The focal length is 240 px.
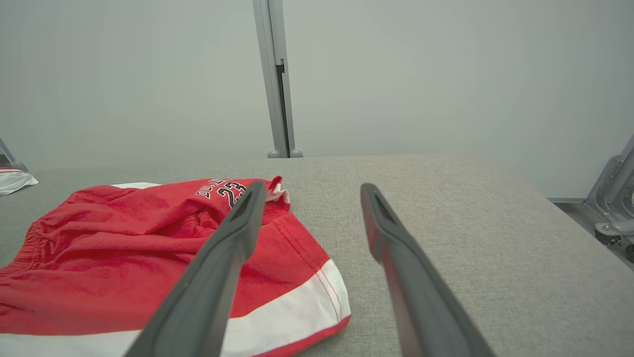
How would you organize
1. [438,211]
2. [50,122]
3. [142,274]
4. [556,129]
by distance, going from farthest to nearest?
[50,122]
[556,129]
[438,211]
[142,274]

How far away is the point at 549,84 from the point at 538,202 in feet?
1.585

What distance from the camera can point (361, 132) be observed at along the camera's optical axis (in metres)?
0.698

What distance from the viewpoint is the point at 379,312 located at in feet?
0.642

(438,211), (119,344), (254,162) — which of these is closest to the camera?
(119,344)

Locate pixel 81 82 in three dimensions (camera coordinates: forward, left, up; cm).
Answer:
(65.9, 67.1, 26.7)

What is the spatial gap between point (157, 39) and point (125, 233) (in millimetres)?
582

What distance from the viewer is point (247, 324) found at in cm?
18.6

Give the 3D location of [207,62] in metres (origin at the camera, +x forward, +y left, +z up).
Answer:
(0.620, 0.281, 0.294)

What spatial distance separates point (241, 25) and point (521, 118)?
77.0 centimetres

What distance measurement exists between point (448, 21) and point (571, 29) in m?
0.293

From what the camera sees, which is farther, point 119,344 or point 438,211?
point 438,211

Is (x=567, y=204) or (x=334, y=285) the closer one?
(x=334, y=285)

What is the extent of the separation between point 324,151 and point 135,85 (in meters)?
0.563

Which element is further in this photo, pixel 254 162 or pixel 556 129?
pixel 556 129

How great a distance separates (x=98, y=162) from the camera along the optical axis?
2.609 ft

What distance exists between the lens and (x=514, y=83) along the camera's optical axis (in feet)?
1.958

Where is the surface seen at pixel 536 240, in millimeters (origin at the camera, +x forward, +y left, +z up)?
(255, -242, -71)

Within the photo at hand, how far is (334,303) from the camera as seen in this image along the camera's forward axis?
173 millimetres

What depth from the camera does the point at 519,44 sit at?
1.805ft

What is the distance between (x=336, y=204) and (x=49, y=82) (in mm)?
931

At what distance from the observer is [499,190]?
336 millimetres

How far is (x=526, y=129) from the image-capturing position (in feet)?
2.150
